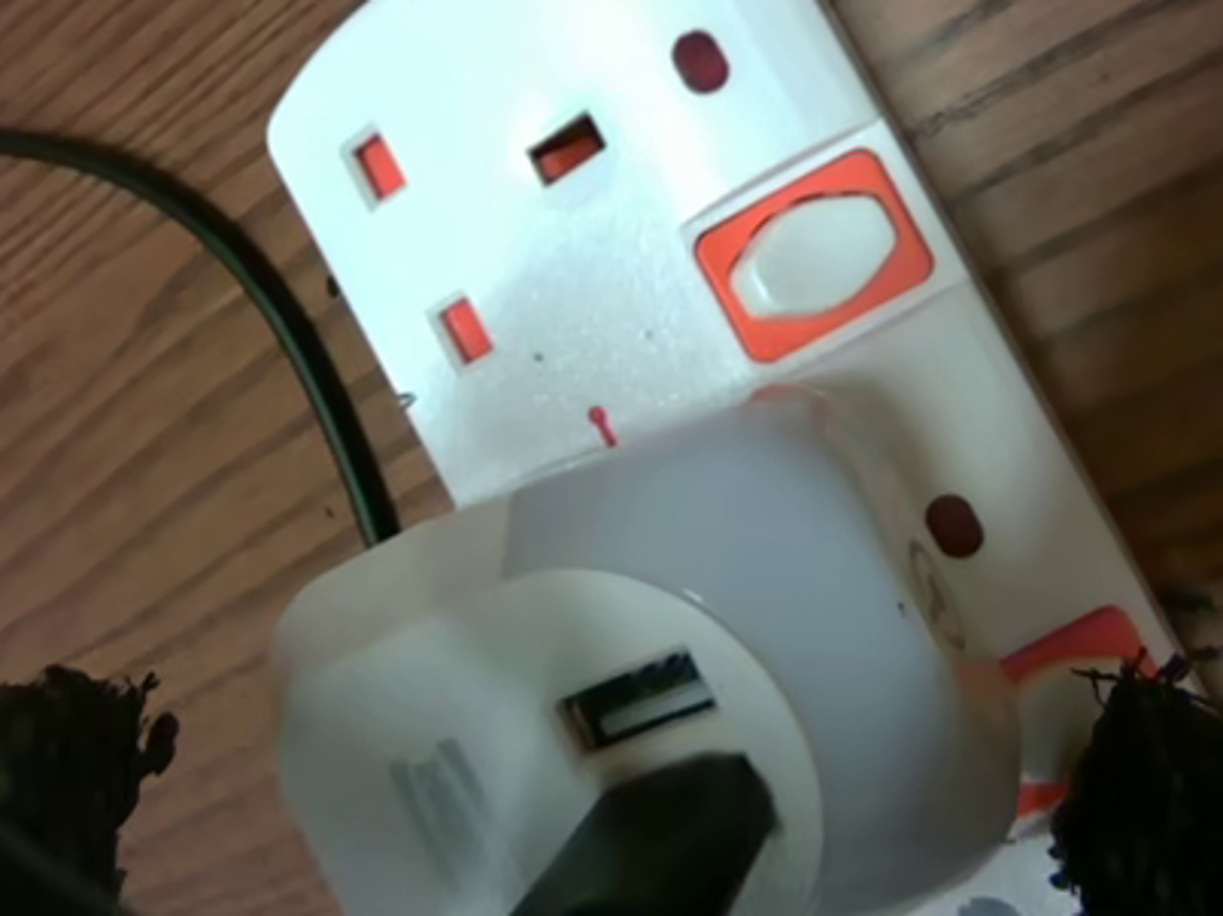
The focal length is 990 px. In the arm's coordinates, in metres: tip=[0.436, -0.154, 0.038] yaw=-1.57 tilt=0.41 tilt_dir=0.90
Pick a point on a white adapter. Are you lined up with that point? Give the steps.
White adapter: at (660, 586)
Where the gripper would land: (617, 727)
Error right in the image ≈ 0.009 m
Error up in the image ≈ 0.021 m
Image right, in the arm's axes = (cos(yaw), sin(yaw)) = (cos(-1.57), sin(-1.57)) = (0.001, -1.000)
Image up, in the arm's axes = (-sin(yaw), cos(yaw)) = (1.000, 0.001)
Move = error right × image right + error up × image up = 0.009 × (0.001, -1.000) + 0.021 × (1.000, 0.001) = (0.021, -0.009) m
Target = tip + move = (0.436, -0.154) + (0.021, -0.009) = (0.457, -0.163) m
Length of the move = √(0.021² + (-0.009)²) = 0.023 m
Lined up (within 0.02 m)? 0.023 ≥ 0.02, so no
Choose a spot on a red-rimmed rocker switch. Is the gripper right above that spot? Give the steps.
Red-rimmed rocker switch: at (808, 256)
Where the gripper would land: (617, 727)
Error right in the image ≈ 0.014 m
Error up in the image ≈ 0.044 m
Image right, in the arm's axes = (cos(yaw), sin(yaw)) = (cos(-1.57), sin(-1.57)) = (0.001, -1.000)
Image up, in the arm's axes = (-sin(yaw), cos(yaw)) = (1.000, 0.001)
Move = error right × image right + error up × image up = 0.014 × (0.001, -1.000) + 0.044 × (1.000, 0.001) = (0.044, -0.014) m
Target = tip + move = (0.436, -0.154) + (0.044, -0.014) = (0.480, -0.168) m
Length of the move = √(0.044² + (-0.014)²) = 0.046 m
Lined up (within 0.02 m)? 0.046 ≥ 0.02, so no
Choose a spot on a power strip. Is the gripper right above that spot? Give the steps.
Power strip: at (572, 37)
Where the gripper would land: (617, 727)
Error right in the image ≈ -0.012 m
Error up in the image ≈ 0.067 m
Image right, in the arm's axes = (cos(yaw), sin(yaw)) = (cos(-1.57), sin(-1.57)) = (0.001, -1.000)
Image up, in the arm's axes = (-sin(yaw), cos(yaw)) = (1.000, 0.001)
Move = error right × image right + error up × image up = -0.012 × (0.001, -1.000) + 0.067 × (1.000, 0.001) = (0.067, 0.012) m
Target = tip + move = (0.436, -0.154) + (0.067, 0.012) = (0.503, -0.142) m
Length of the move = √(0.067² + 0.012²) = 0.068 m
Lined up (within 0.02 m)? 0.068 ≥ 0.02, so no
